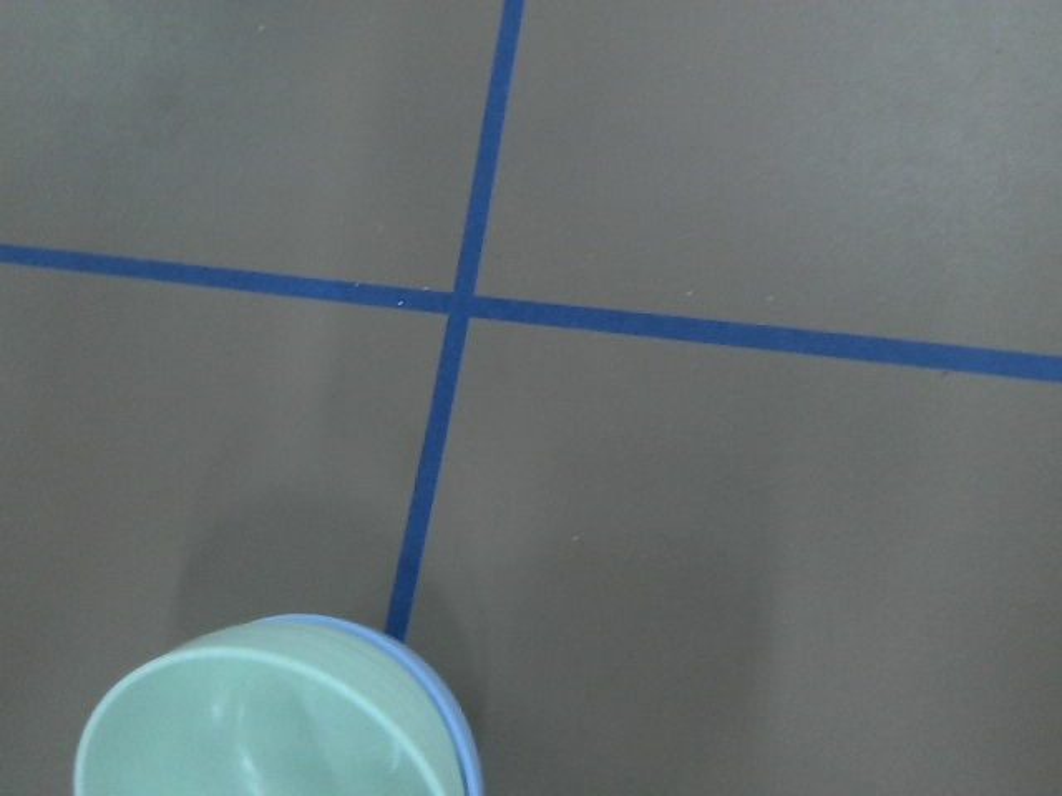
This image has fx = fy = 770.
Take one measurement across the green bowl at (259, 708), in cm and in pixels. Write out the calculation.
True size ≈ 11.6 cm
Edges: (97, 708), (437, 708)
Size in pixels = 437 - 97 = 340 px
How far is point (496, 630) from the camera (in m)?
0.32
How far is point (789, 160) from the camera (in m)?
0.32
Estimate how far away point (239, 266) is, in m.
0.37
